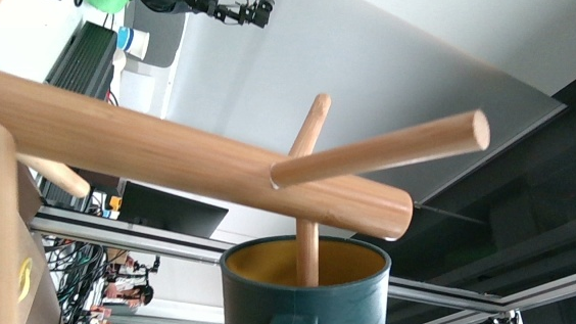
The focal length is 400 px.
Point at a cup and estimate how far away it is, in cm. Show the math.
Position in the image: (132, 40)
Edge pixels: (129, 53), (135, 29)
Apparent size = √((135 - 129)² + (53 - 29)²) = 25 px
True size ≈ 6.3 cm
Depth = focal length × true size / apparent size = 400 × 6.3 / 25 = 100.8 cm
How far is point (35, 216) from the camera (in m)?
0.666
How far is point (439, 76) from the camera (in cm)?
263.1
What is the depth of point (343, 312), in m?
0.148
